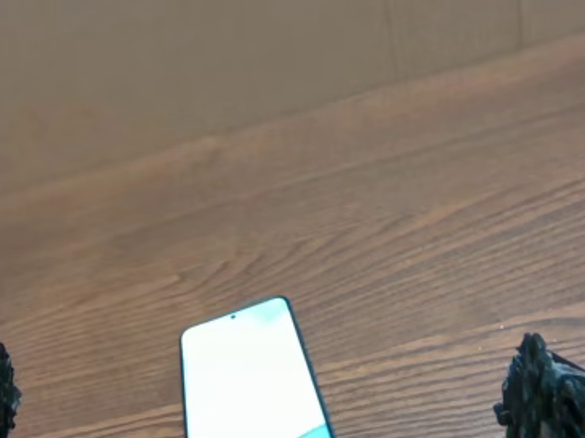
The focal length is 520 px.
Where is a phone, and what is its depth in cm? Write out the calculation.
Position in the image: (258, 427)
Endpoints: (186, 425), (316, 383)
Size in the image = sqrt((316 - 186)^2 + (425 - 383)^2) = 137 px
Real size: about 7.4 cm
Distance from the camera = focal length * real size / size in the image = 520 * 7.4 / 137 = 28.1 cm
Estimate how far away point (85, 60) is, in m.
0.58
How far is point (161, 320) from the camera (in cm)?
37.1
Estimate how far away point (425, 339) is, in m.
0.29
